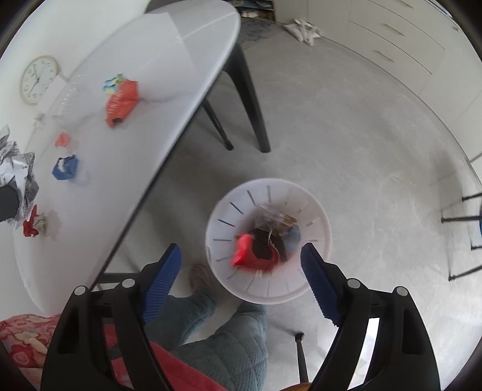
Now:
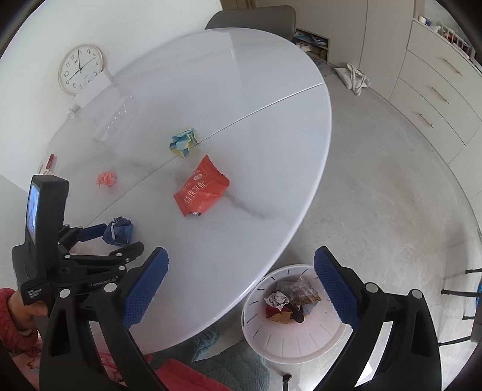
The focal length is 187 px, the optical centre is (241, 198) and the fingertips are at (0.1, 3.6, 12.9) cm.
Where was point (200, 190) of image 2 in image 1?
[119, 100]
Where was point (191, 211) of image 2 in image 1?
[113, 119]
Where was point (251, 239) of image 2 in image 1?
[158, 119]
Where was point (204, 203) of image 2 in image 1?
[123, 109]
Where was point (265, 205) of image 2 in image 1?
[171, 92]
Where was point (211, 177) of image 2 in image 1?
[126, 87]
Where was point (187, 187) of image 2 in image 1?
[109, 102]
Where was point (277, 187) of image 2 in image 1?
[183, 78]
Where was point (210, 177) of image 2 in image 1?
[126, 88]
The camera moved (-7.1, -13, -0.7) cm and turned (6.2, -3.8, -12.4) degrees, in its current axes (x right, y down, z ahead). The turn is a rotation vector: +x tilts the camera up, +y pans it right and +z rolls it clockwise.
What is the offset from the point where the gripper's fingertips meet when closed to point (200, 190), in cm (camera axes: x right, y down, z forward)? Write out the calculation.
In image 1: (119, 100)
Lens distortion: too large to triangulate
Depth ≈ 21.0 cm
Right of the camera = (x - centre x) * depth / focal length = (200 - 241) * 21.0 / 187 = -4.6 cm
Down from the camera = (y - centre y) * depth / focal length = (190 - 198) * 21.0 / 187 = -0.9 cm
Offset = (right, down, depth) - fingertips = (-4.6, -0.9, 21.0) - (0.1, 3.6, 12.9) = (-4.7, -4.5, 8.1) cm
Between the fingers? no
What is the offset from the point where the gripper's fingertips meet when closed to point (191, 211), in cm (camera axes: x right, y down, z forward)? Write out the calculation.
In image 1: (113, 119)
Lens distortion: too large to triangulate
Depth ≈ 21.2 cm
Right of the camera ≈ -5.8 cm
Down from the camera ≈ 1.6 cm
Offset = (right, down, depth) - fingertips = (-5.8, 1.6, 21.2) - (0.1, 3.6, 12.9) = (-5.9, -2.0, 8.3) cm
Between the fingers? no
